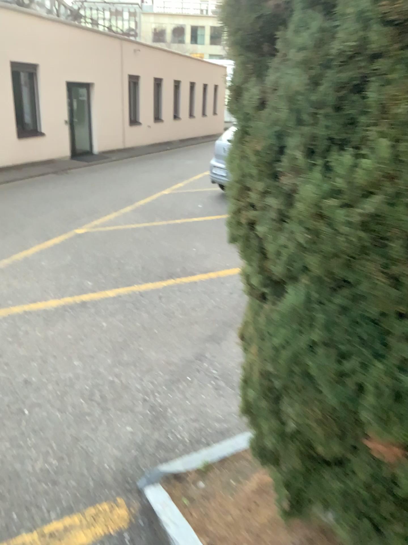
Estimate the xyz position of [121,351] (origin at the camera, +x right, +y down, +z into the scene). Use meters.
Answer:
(-0.55, 0.57, 3.04)

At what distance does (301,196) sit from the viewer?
0.92 meters

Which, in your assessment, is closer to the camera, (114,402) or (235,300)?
(114,402)

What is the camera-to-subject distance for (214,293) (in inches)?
159

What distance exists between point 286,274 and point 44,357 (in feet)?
7.42

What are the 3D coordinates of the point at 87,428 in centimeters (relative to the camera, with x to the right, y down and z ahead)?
(-58, 81, 228)

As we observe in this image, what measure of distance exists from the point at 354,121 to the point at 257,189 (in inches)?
11.8

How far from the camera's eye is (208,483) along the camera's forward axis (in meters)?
1.83

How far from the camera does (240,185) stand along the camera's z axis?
122 centimetres

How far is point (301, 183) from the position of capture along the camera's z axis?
932 millimetres

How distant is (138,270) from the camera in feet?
14.9

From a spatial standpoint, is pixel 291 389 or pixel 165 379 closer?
pixel 291 389

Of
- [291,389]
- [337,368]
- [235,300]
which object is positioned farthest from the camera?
[235,300]

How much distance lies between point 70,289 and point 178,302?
1016 millimetres

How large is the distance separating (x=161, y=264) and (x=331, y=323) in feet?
12.3

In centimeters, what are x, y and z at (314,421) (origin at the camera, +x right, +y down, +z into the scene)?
(28, 39, 116)

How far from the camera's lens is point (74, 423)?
2309mm

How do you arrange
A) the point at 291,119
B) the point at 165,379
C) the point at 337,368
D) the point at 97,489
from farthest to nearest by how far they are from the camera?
the point at 165,379, the point at 97,489, the point at 337,368, the point at 291,119

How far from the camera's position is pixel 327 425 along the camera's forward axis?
114cm

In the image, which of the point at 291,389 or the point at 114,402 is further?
the point at 114,402

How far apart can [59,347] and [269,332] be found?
2.23m

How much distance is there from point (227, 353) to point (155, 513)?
142 centimetres

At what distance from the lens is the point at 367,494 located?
121 centimetres
